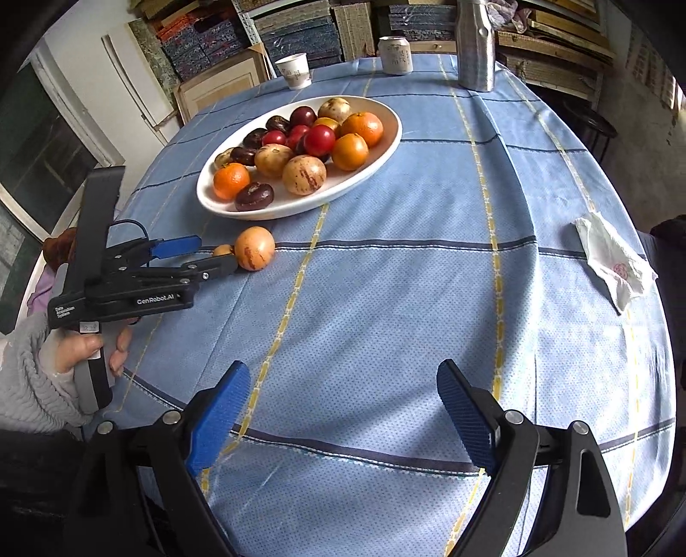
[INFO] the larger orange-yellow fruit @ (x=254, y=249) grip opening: 1.5 inches.
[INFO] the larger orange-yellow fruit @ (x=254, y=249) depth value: 8.5 inches.
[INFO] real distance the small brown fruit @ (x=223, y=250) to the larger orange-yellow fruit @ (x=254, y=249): 1.5 inches.
